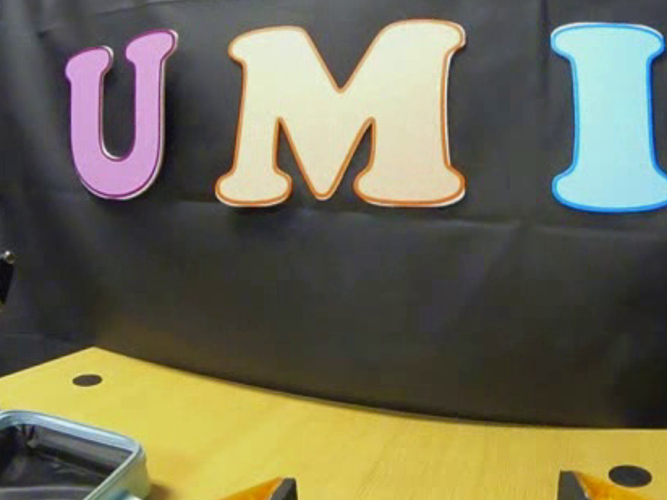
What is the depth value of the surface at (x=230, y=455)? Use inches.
About 23.8 in

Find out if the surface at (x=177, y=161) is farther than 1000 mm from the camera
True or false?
False

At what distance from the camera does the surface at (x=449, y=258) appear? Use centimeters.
About 70.3 cm

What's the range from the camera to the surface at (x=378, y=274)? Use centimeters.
About 73.9 cm

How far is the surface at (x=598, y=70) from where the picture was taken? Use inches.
About 24.1 in

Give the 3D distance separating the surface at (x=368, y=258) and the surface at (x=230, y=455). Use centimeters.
About 36.5 cm

